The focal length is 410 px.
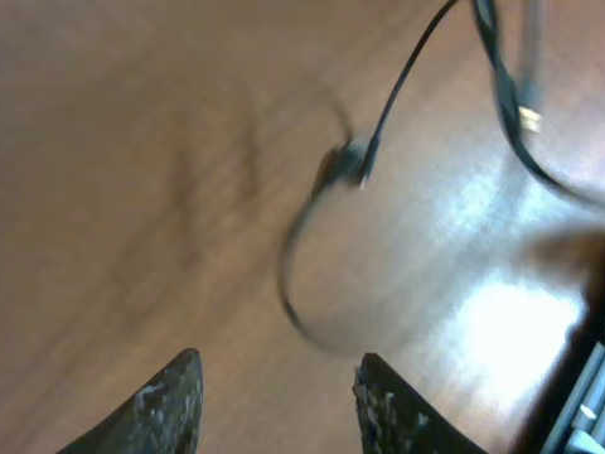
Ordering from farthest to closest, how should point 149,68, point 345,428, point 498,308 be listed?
point 498,308, point 149,68, point 345,428

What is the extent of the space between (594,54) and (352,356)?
45.8 centimetres

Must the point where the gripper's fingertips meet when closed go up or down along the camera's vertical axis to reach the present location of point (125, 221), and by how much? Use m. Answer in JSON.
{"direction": "up", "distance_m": 0.039}

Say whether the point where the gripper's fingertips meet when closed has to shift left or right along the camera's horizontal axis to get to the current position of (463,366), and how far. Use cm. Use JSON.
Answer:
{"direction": "right", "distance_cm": 14.9}

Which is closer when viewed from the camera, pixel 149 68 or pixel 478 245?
pixel 149 68

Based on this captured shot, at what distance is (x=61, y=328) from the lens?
30.3cm

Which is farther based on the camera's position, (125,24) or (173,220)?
(125,24)

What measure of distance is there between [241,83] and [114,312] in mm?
229

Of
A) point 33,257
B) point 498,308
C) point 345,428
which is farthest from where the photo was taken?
point 498,308

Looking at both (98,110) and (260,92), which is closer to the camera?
(98,110)

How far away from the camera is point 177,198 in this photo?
343 millimetres

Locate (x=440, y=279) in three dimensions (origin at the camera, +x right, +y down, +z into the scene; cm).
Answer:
(12.8, 4.9, 38.4)

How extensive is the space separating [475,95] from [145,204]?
352 millimetres

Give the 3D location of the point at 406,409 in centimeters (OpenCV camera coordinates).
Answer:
(1.7, 3.0, 6.7)

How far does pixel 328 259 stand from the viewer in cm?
36.3

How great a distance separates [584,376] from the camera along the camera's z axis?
1.240 feet

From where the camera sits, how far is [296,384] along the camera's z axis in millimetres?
335

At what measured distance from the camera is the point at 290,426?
0.326 m

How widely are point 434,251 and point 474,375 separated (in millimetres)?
116

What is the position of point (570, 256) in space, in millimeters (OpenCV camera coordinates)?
(272, 30, 423)

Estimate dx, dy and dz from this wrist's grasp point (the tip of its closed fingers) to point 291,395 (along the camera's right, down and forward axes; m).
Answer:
(-0.005, 0.103, 0.237)

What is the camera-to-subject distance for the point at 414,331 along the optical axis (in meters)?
0.367

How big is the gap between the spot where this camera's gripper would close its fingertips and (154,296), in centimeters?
25.6

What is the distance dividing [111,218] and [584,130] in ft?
1.635

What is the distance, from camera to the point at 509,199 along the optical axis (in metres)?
0.420

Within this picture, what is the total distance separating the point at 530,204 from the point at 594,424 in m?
0.207

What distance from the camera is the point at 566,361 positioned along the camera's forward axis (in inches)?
15.64
